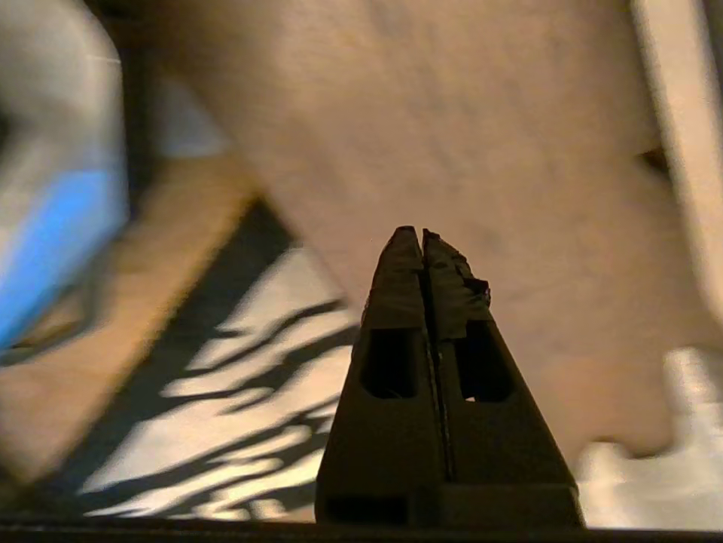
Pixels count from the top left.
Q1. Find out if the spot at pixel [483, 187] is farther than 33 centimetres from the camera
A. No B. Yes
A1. B.

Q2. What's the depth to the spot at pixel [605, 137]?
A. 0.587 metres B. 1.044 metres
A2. A.

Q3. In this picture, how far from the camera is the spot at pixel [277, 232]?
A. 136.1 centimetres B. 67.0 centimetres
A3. B.

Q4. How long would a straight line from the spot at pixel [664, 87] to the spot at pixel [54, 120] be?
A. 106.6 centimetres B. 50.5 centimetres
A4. B.

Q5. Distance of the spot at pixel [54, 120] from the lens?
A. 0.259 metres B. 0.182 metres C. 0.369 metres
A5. C.

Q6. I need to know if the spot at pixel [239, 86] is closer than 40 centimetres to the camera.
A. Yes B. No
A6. B.

